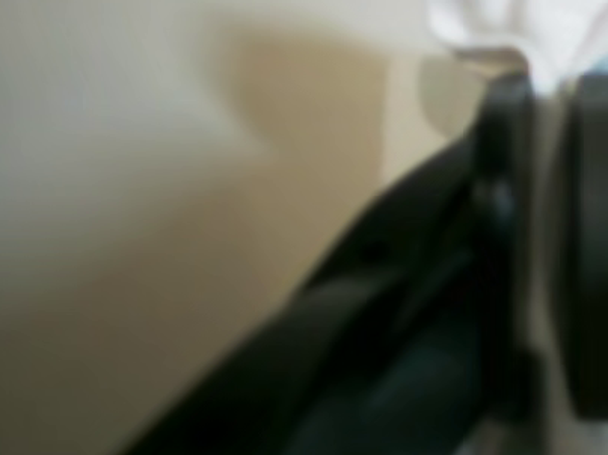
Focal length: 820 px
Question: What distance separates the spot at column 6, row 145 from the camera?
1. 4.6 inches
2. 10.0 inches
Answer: 2

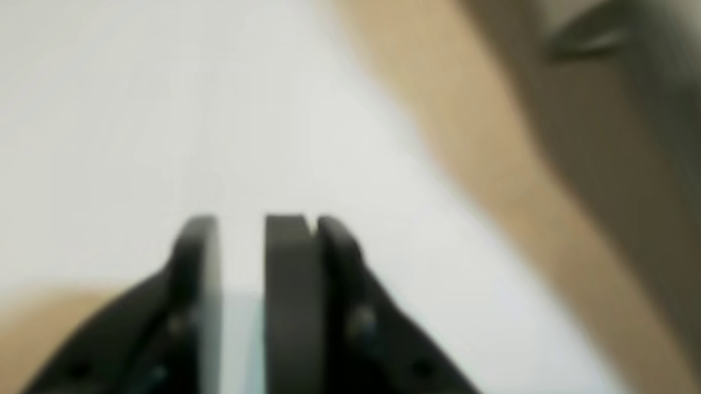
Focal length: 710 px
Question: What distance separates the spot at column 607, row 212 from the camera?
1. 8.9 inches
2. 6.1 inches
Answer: 2

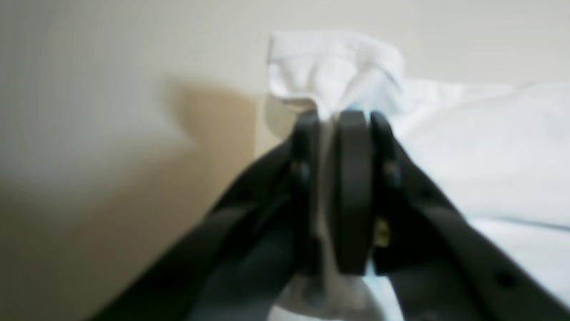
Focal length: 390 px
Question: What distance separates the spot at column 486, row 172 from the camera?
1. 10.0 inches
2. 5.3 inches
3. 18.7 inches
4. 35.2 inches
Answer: 2

